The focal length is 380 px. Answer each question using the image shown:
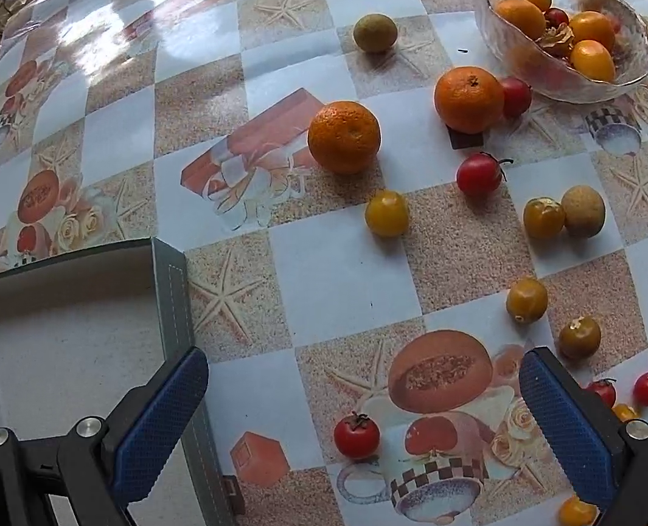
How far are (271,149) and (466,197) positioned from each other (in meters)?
0.110

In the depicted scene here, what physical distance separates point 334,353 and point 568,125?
19.4 cm

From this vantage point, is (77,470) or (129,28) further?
(129,28)

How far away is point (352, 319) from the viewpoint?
0.596 ft

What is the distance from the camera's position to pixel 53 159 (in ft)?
0.741

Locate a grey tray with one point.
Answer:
(176, 299)

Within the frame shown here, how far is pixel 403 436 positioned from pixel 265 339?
0.084m

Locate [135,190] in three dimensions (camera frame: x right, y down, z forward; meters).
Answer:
(-0.118, -0.043, 0.209)

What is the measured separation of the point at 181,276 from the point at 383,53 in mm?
178

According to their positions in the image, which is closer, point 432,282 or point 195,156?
point 432,282

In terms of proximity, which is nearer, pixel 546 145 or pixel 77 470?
pixel 77 470

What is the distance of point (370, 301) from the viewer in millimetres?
182

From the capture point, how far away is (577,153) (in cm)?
18.1

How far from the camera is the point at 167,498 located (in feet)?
0.561

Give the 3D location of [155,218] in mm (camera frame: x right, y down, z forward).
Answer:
(-100, -25, 204)

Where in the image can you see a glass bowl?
[626,80]

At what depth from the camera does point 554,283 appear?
0.171 m

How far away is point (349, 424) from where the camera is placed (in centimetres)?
15.8

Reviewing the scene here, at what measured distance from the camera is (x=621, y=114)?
18.1 centimetres
